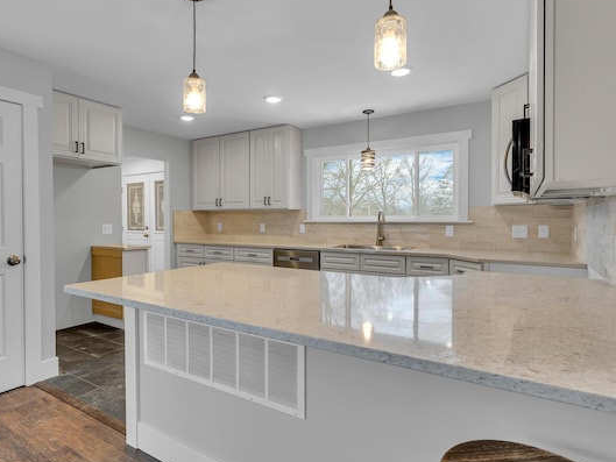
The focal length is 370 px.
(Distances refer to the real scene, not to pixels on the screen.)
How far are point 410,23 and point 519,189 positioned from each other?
3.93ft

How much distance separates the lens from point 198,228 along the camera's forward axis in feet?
17.9

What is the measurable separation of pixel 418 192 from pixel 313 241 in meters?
1.39

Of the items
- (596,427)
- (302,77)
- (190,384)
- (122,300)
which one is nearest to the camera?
(596,427)

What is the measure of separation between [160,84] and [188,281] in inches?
87.2

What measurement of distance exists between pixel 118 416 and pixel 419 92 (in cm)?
344

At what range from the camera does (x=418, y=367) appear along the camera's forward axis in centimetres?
75

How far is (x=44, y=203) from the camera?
8.73 ft

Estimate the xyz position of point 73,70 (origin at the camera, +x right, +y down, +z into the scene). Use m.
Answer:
(-1.79, -1.23, 2.74)

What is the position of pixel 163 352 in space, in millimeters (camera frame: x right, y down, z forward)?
(-685, 572, 1719)

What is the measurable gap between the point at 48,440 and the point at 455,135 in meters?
4.06

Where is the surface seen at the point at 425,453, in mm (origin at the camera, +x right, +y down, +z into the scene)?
(350, 666, 1129)

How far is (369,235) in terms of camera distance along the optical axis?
14.3 ft

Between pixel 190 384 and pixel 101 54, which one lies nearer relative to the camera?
pixel 190 384

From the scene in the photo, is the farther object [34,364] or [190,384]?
[34,364]

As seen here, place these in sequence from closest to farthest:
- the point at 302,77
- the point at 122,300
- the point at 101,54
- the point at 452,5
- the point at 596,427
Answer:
the point at 596,427, the point at 122,300, the point at 452,5, the point at 101,54, the point at 302,77

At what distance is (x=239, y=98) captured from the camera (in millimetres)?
3477

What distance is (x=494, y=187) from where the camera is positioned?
3.22 m

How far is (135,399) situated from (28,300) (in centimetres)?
140

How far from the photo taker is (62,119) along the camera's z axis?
10.3 feet

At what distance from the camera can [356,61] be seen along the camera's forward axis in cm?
270

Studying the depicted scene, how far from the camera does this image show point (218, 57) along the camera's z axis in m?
2.60

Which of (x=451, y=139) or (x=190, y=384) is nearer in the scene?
(x=190, y=384)
